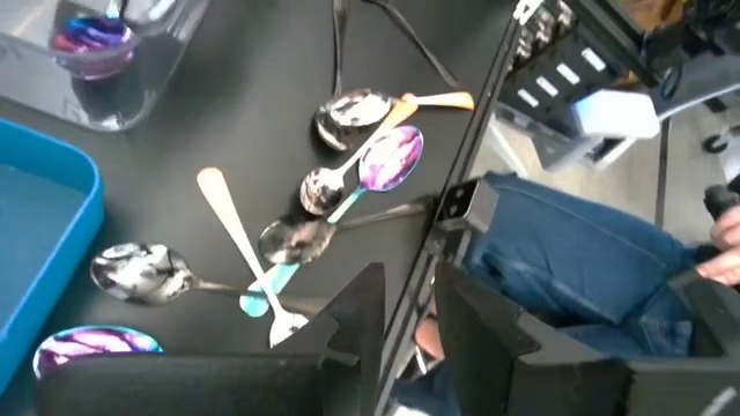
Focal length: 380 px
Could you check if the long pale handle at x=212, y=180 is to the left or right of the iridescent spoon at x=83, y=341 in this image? right
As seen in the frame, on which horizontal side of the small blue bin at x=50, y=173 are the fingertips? right
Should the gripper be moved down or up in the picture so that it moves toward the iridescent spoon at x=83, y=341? down
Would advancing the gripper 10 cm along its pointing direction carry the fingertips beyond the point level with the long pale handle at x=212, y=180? nope
